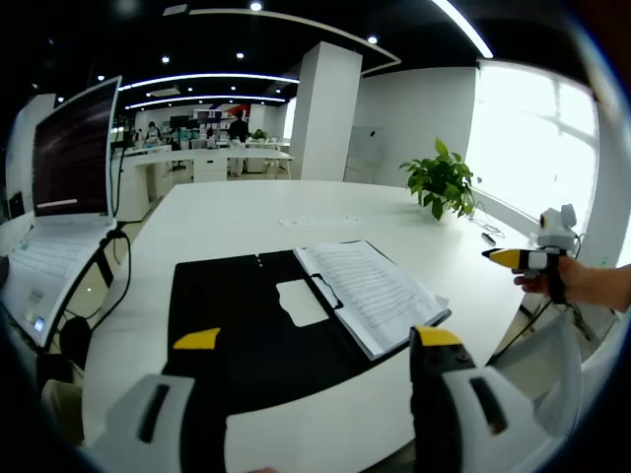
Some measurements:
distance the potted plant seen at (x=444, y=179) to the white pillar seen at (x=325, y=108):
2.398 m
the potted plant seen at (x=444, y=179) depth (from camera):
0.795 m
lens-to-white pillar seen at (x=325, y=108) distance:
2.559 m
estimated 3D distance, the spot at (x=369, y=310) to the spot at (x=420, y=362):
0.270 m
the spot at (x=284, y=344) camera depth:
0.262 m
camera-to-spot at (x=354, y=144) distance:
3.533 m
